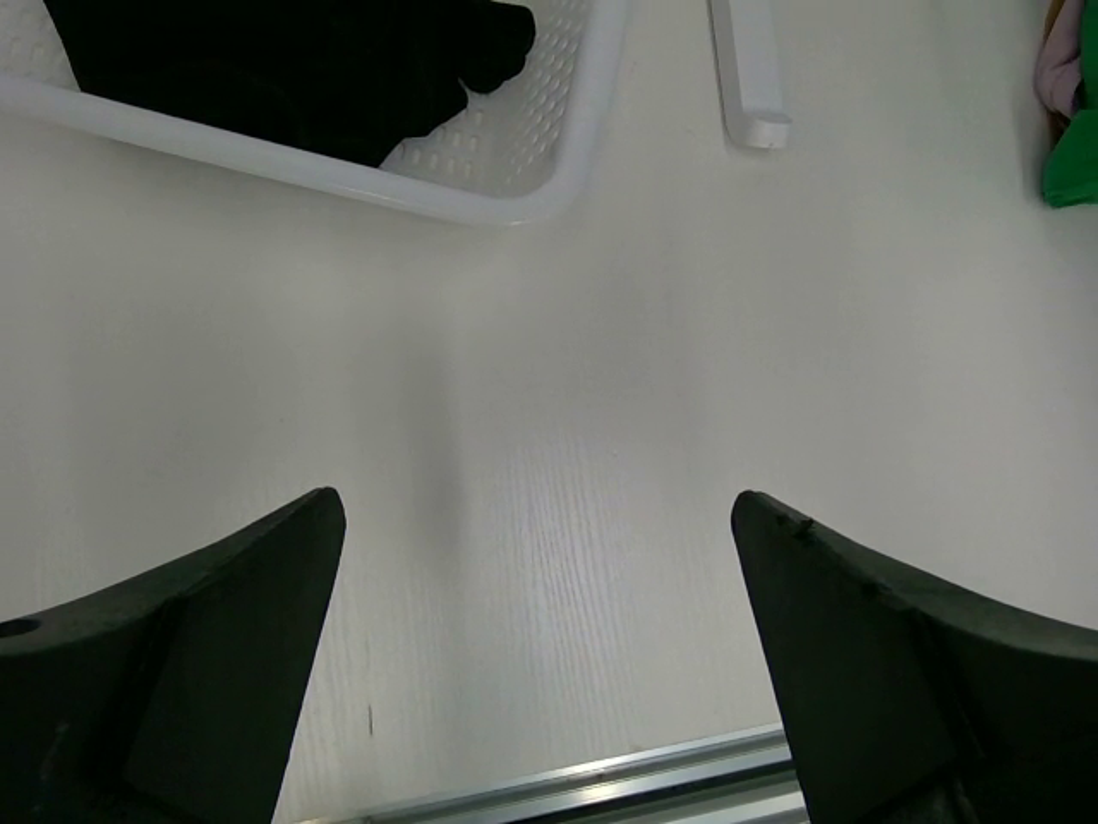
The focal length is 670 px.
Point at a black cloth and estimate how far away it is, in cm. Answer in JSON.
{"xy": [340, 78], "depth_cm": 30.7}
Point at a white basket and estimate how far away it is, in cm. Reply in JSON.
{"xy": [508, 162], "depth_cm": 35.5}
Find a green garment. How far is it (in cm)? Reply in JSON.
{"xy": [1073, 163], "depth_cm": 42.4}
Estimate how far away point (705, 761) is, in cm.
36.8
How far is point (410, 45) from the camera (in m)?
0.32
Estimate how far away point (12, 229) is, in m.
0.32
